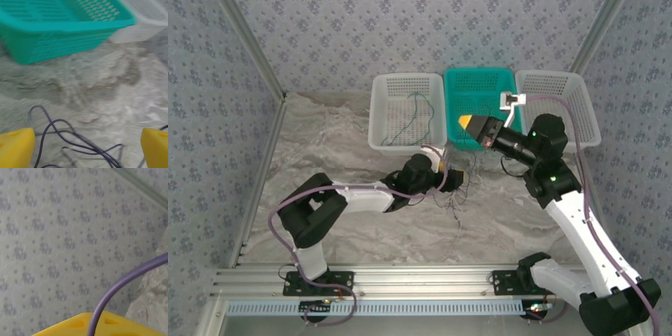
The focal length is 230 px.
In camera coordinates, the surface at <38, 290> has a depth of 78 centimeters.
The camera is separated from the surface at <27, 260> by 77 centimeters.
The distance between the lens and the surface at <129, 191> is 89 centimeters.
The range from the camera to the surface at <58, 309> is 80 centimeters.
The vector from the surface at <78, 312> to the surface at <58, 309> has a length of 7 centimeters.
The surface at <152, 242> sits 92 centimeters from the camera.
